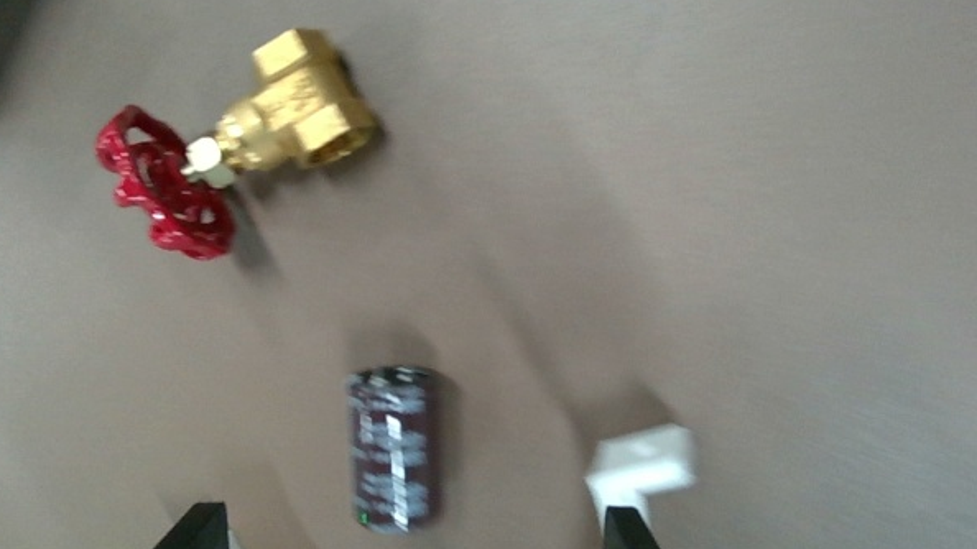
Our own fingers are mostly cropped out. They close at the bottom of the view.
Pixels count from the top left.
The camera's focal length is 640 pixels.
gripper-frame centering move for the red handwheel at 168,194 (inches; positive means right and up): -3.0, 3.6
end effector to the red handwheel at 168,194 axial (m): 0.032
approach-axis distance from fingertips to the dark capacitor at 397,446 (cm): 3.1
